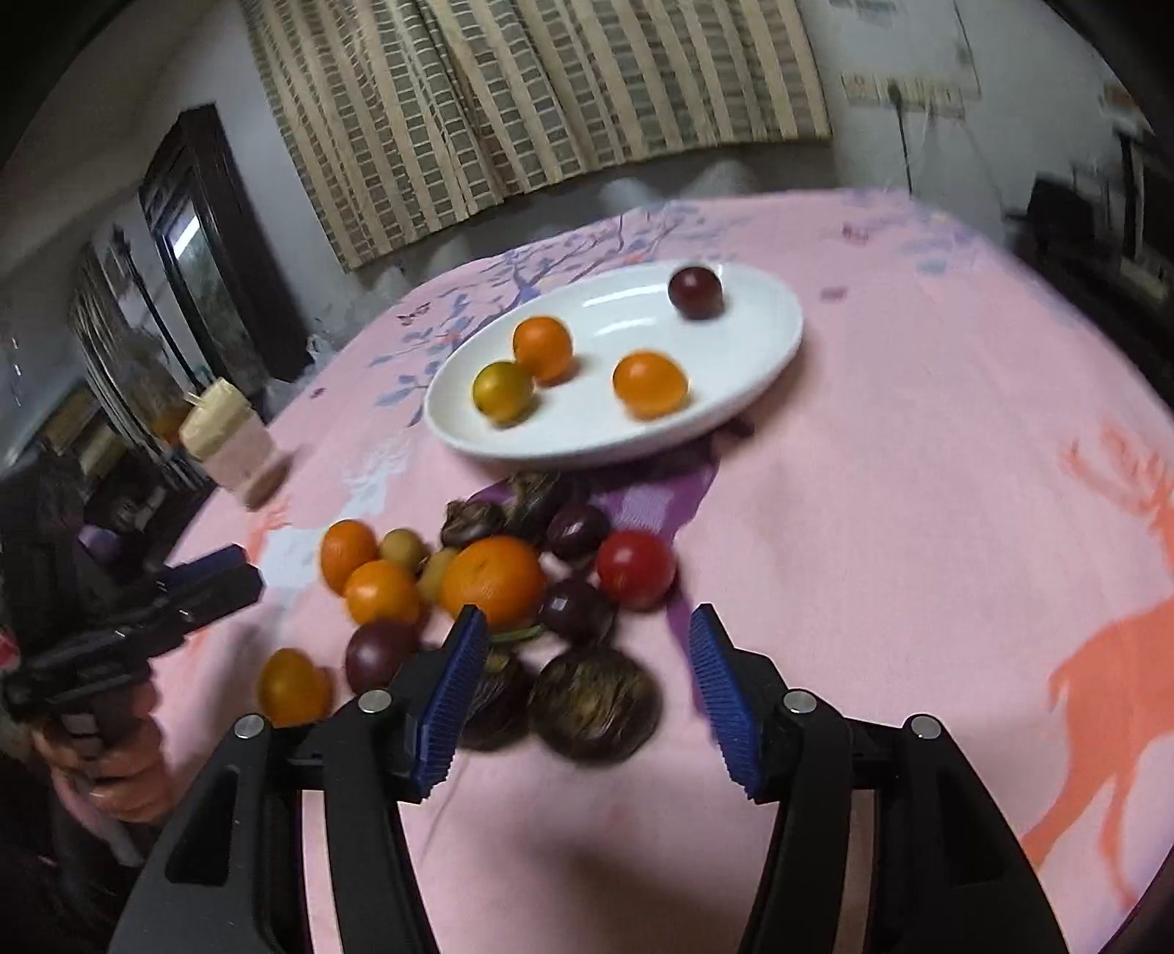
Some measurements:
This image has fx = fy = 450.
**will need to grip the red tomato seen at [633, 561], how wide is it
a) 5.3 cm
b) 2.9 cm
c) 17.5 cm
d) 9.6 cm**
b

